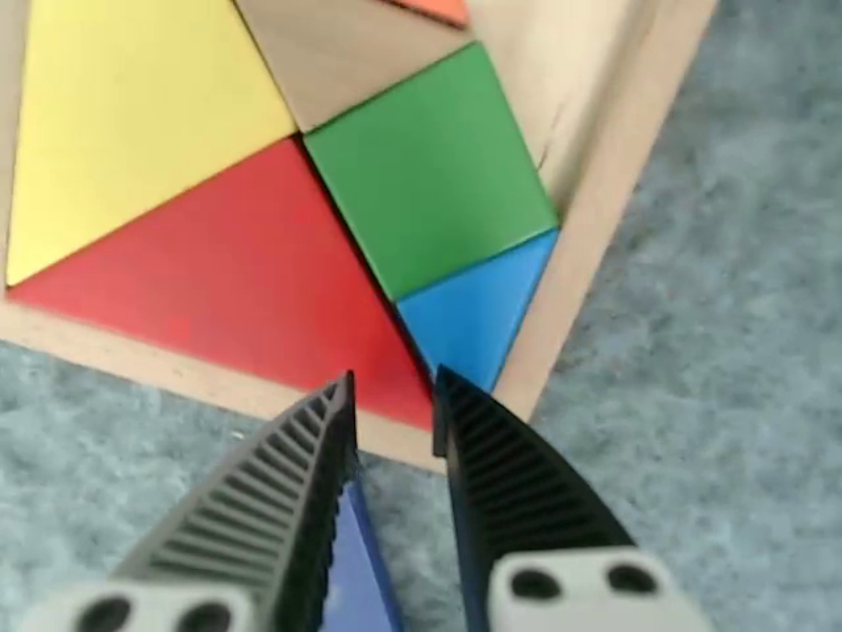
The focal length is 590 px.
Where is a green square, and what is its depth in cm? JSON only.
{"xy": [428, 171], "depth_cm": 10.8}
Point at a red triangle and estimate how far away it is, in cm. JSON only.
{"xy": [225, 282], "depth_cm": 11.7}
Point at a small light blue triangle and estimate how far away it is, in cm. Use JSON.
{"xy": [480, 310], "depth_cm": 11.6}
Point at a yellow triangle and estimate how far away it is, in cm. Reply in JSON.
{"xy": [132, 117], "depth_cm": 10.7}
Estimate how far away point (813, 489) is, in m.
0.137
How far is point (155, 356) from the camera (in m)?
0.123
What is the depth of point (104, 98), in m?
0.106
